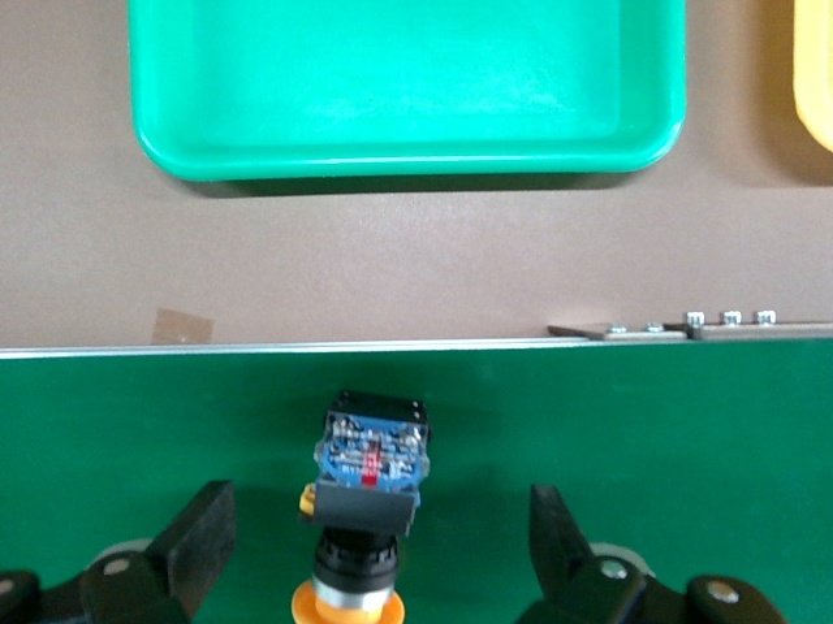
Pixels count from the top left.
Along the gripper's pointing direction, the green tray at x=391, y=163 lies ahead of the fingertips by 3 inches.
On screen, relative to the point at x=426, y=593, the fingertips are higher.
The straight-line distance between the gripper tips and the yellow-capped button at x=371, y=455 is 1 inch.
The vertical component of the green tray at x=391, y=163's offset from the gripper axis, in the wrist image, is 5 inches up.
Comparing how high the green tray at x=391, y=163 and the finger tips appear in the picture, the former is higher.
